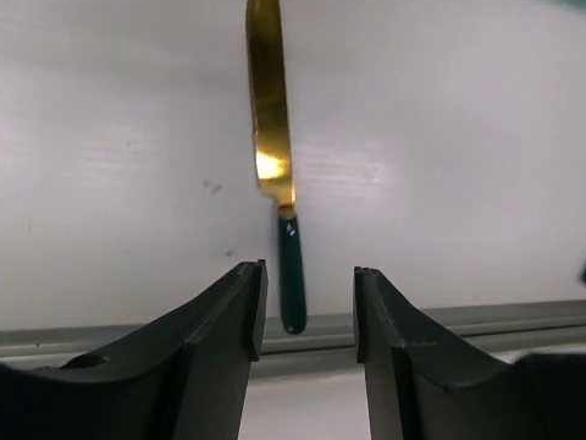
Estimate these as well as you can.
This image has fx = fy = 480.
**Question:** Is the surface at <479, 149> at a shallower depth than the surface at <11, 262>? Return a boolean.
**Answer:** false

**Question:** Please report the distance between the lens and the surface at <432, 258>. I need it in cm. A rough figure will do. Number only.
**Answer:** 30

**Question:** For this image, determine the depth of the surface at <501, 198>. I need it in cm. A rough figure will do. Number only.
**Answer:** 29

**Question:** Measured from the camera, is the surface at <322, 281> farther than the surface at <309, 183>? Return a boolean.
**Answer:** true

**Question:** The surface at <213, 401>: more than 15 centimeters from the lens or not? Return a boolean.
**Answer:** false

